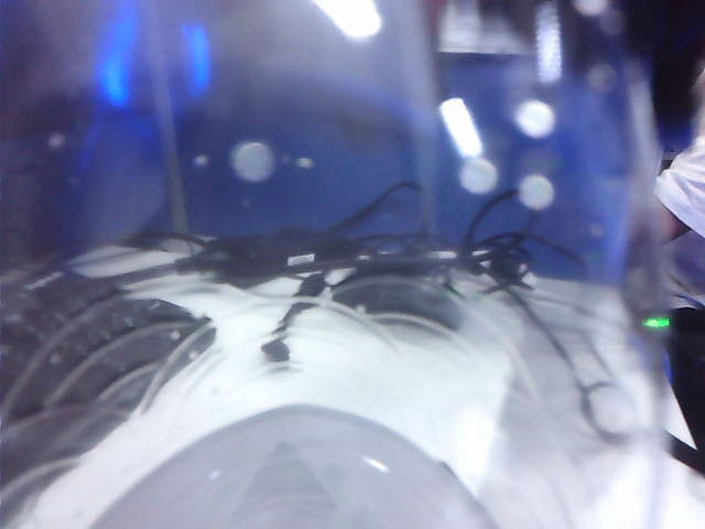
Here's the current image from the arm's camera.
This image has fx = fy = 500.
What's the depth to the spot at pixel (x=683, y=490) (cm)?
28.8
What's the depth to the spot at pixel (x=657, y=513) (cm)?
27.5
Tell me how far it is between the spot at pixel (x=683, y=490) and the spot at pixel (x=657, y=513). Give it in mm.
27
